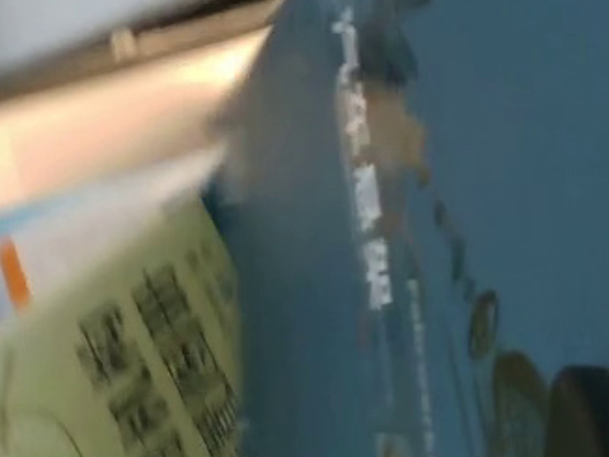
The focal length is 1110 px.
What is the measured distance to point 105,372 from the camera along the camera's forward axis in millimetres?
308

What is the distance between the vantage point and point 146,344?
12.58 inches

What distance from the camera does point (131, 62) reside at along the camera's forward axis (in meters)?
0.404

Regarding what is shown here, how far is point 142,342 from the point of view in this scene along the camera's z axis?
1.047ft

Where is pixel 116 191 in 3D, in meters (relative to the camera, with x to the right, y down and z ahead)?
(-0.058, -0.011, 0.340)

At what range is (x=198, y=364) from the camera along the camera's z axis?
33.2cm

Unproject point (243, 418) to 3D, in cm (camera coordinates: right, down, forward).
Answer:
(-1.8, 5.6, 33.5)

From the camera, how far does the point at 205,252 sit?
1.118 feet

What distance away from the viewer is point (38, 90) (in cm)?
38.3

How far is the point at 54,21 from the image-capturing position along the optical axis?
29.5 centimetres

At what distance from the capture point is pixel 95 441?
303 mm
